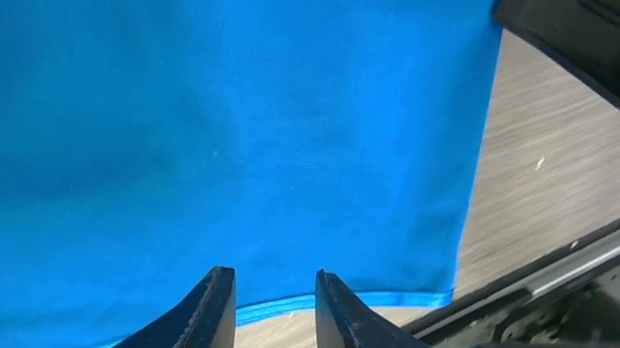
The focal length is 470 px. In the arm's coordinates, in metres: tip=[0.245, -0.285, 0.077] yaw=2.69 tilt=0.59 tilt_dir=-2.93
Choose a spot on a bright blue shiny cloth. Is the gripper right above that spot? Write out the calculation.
Bright blue shiny cloth: at (142, 113)
Going straight down, the gripper lands at: (204, 198)
Gap right in the picture ≈ -0.021 m
Gap up in the picture ≈ 0.040 m
Picture right, in the arm's axes = (cos(yaw), sin(yaw)) = (cos(2.69), sin(2.69)) = (-0.900, 0.436)
Picture up, in the arm's axes = (-sin(yaw), cos(yaw)) = (-0.436, -0.900)
Move = gap right × picture right + gap up × picture up = -0.021 × (-0.900, 0.436) + 0.040 × (-0.436, -0.900) = (0.001, -0.045) m
Target = tip + move = (0.245, -0.285) + (0.001, -0.045) = (0.246, -0.330) m
Distance to move = √(0.001² + (-0.045)²) = 0.045 m
Lined up (within 0.02 m)? 0.045 ≥ 0.02, so no
